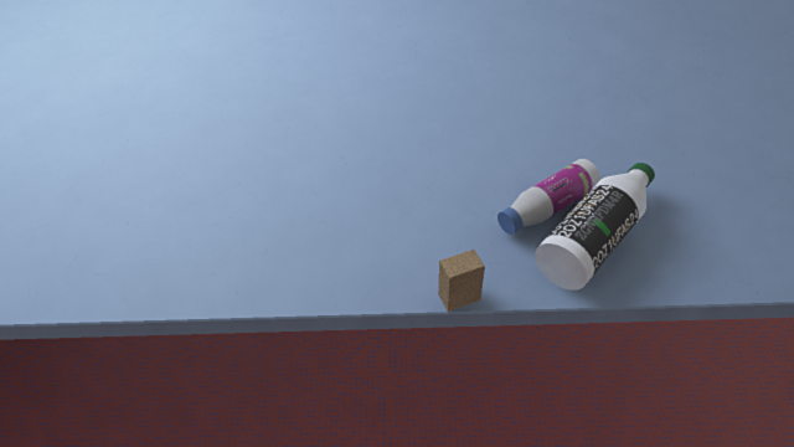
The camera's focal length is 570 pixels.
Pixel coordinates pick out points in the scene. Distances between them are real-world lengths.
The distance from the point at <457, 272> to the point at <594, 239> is 157 mm.
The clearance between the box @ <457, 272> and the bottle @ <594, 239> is 74 mm.
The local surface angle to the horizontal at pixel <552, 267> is 90°.
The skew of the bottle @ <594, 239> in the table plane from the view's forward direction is 44°.
